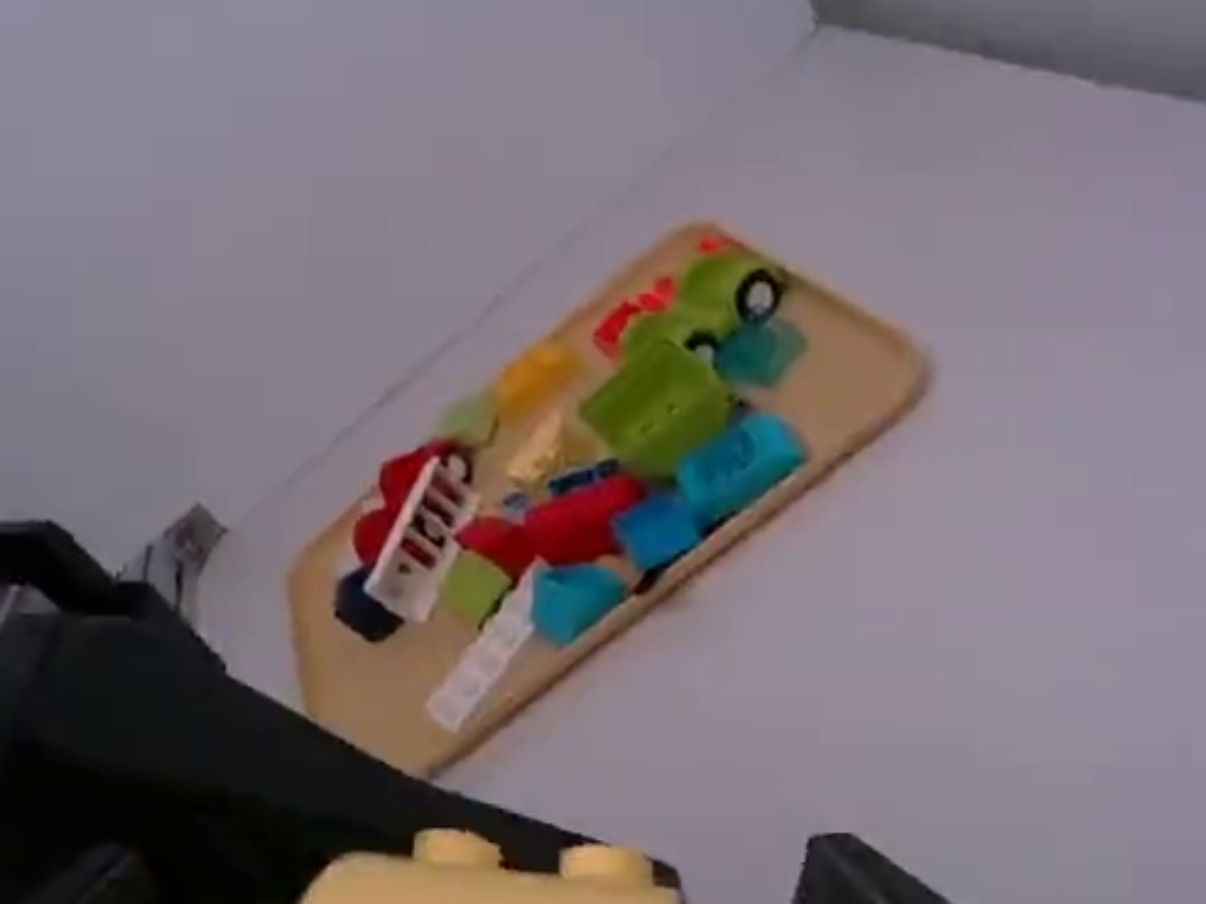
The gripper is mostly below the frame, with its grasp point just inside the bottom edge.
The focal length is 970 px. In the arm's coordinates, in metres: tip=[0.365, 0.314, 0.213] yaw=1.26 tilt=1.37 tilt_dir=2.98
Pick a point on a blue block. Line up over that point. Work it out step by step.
Blue block: at (741, 466)
Where the gripper would land: (475, 892)
Error right in the picture ≈ -0.004 m
Error up in the picture ≈ 0.314 m
Picture right, in the arm's axes = (cos(yaw), sin(yaw)) = (cos(1.26), sin(1.26)) = (0.306, 0.952)
Picture up, in the arm's axes = (-sin(yaw), cos(yaw)) = (-0.952, 0.306)
Move = error right · picture right + error up · picture up = -0.004 · (0.306, 0.952) + 0.314 · (-0.952, 0.306) = (-0.300, 0.092) m
Target = tip + move = (0.365, 0.314) + (-0.300, 0.092) = (0.065, 0.406) m
Distance to move = √((-0.300)² + 0.092²) = 0.314 m
Already lined up (within 0.02 m)? 0.314 ≥ 0.02, so no
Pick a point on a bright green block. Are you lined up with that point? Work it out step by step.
Bright green block: at (474, 589)
Where the gripper would land: (475, 892)
Error right in the picture ≈ -0.159 m
Error up in the picture ≈ 0.332 m
Picture right, in the arm's axes = (cos(yaw), sin(yaw)) = (cos(1.26), sin(1.26)) = (0.306, 0.952)
Picture up, in the arm's axes = (-sin(yaw), cos(yaw)) = (-0.952, 0.306)
Move = error right · picture right + error up · picture up = -0.159 · (0.306, 0.952) + 0.332 · (-0.952, 0.306) = (-0.365, -0.050) m
Target = tip + move = (0.365, 0.314) + (-0.365, -0.050) = (0.000, 0.264) m
Distance to move = √((-0.365)² + (-0.050)²) = 0.368 m
Lined up (within 0.02 m)? 0.368 ≥ 0.02, so no
